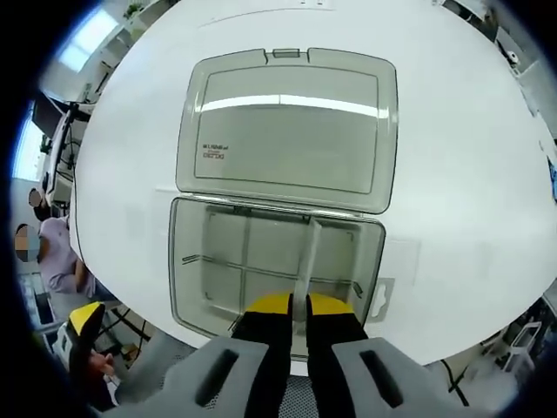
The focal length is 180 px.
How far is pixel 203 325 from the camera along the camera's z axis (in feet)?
0.43

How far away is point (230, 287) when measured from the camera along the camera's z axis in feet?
0.55

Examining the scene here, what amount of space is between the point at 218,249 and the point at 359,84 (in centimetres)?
18.8

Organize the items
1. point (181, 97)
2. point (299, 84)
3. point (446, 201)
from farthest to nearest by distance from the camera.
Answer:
point (181, 97) → point (446, 201) → point (299, 84)

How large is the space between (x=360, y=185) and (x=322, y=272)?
3.32 inches

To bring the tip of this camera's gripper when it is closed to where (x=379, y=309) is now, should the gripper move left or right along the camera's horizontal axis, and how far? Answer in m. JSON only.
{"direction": "right", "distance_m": 0.052}

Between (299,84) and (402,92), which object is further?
(402,92)

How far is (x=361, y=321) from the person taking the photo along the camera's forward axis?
0.362 feet

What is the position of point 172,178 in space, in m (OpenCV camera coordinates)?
(-0.142, -0.040, 0.180)

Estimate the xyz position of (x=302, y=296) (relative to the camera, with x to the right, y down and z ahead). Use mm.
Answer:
(6, 52, 105)

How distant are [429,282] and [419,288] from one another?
0.01 metres

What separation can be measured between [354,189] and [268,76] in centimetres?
10.7

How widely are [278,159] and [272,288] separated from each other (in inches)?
4.54

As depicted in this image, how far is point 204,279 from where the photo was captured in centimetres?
16.9

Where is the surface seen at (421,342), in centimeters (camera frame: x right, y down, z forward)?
(16.1, 16.4, 14.3)

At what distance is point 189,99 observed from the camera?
11.5 centimetres

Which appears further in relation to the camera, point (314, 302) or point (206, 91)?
point (206, 91)

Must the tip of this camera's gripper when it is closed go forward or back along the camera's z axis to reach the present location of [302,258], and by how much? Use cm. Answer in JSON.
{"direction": "forward", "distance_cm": 3.1}

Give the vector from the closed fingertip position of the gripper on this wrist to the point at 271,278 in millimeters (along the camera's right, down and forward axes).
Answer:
(-31, 6, 35)

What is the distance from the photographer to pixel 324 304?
9.1cm

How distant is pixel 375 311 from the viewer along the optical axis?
111 millimetres

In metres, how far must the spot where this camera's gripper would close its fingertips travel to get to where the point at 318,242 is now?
0.04

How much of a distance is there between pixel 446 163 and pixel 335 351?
0.707 ft

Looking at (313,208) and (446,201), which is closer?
(313,208)

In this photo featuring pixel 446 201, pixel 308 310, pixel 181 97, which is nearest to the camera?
pixel 308 310

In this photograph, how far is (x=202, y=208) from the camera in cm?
16.8

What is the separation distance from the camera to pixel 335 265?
0.516 ft
